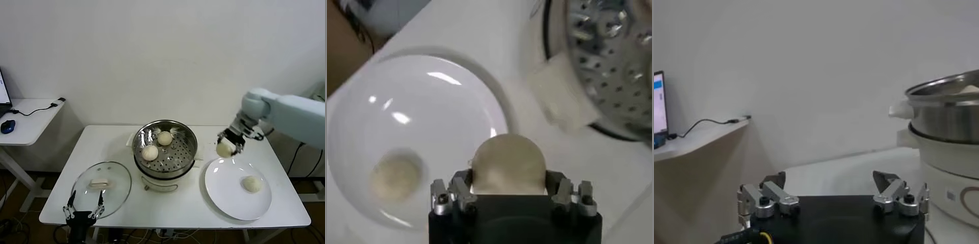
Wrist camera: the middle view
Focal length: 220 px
The estimated depth of the steamer @ column 628, row 60 from the camera is 0.300 m.
A straight line from the steamer @ column 628, row 60 to pixel column 367, row 196 would be 0.488 m long.
The distance between the lens and pixel column 429, row 172 is 0.420 m.
The z-distance from the camera to pixel column 367, row 196 is 0.408 m.
